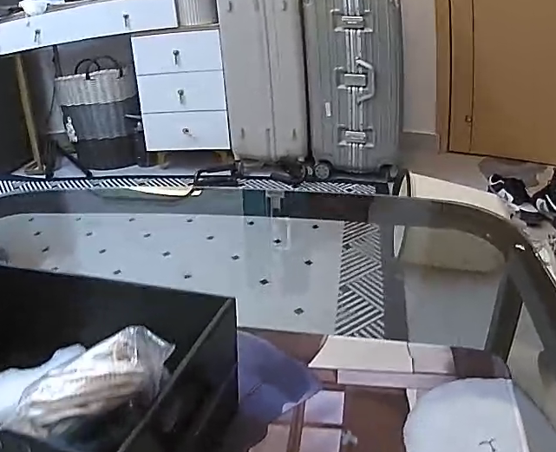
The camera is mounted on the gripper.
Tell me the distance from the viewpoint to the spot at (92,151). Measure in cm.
I'd estimate 219.0 cm.
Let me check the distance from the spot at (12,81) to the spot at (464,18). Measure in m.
2.033 m or so.
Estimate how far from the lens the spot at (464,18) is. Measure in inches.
Depth: 83.4 in.
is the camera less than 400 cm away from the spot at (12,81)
Yes.
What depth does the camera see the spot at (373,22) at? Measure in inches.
I'd estimate 68.4 in.
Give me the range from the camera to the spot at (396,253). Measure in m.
Its depth is about 0.506 m.
